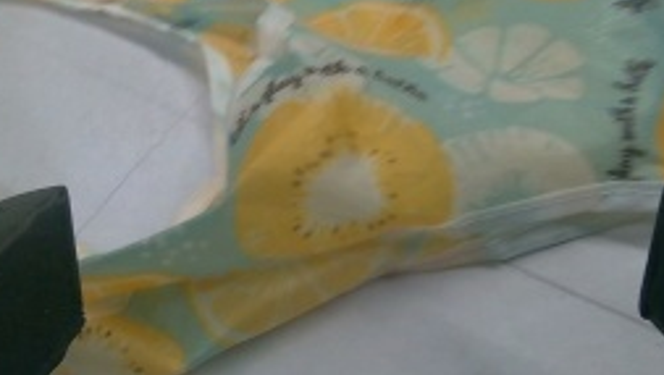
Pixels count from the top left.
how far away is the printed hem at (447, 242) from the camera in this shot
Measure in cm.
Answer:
13 cm.
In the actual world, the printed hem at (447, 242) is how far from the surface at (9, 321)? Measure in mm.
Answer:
92 mm.
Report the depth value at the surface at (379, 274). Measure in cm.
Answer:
14 cm.
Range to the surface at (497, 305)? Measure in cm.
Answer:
14 cm.
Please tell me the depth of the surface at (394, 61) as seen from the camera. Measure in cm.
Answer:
15 cm.
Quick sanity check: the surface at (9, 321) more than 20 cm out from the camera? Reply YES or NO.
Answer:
NO.
